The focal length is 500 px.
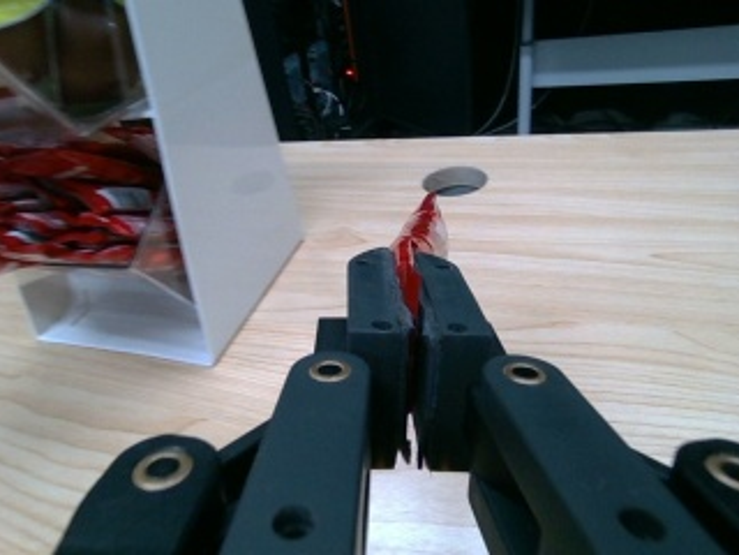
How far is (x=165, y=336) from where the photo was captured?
0.295 meters

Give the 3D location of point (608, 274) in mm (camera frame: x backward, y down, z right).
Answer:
(-280, -2, 132)

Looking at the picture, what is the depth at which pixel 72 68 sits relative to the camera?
0.191 m

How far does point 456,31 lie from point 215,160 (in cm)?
139.1

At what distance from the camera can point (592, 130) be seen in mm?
1927

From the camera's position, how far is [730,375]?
217 mm

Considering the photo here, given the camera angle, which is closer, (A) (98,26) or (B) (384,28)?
(A) (98,26)

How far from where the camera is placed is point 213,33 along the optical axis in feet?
0.824

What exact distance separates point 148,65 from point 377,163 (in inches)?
10.03

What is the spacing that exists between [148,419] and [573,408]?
233mm

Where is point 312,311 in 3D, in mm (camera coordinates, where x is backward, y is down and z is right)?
(-294, 20, -33)

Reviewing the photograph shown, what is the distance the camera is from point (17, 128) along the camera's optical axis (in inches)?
7.74

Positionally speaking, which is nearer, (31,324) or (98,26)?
(98,26)

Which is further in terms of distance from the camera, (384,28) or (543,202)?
(384,28)

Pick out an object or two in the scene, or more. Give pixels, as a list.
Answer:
- thin red foil sachet [419, 237]

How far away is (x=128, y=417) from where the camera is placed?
9.83 inches

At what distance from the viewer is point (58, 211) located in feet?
0.754
